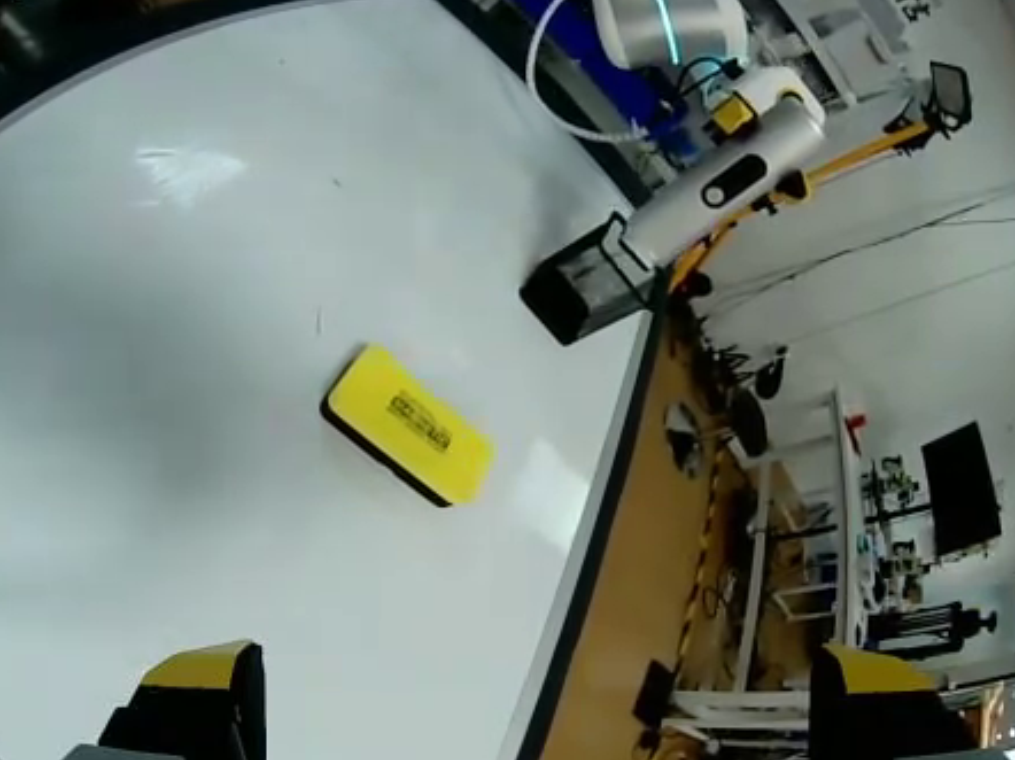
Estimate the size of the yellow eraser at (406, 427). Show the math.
Actual span ≈ 11.1 cm
Edge pixels: (344, 375), (478, 488)
Apparent span = √((478 − 344)² + (488 − 375)²) = 175 px
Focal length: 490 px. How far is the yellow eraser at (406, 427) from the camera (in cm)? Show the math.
Depth = focal length × actual span / apparent span = 490 × 11.1 / 175 = 31.1 cm
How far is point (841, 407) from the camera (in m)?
2.097
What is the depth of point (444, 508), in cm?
31.6
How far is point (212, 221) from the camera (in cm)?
23.4
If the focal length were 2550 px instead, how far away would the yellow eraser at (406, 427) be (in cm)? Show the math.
Depth = focal length × actual span / apparent span = 2550 × 11.1 / 175 = 161.7 cm
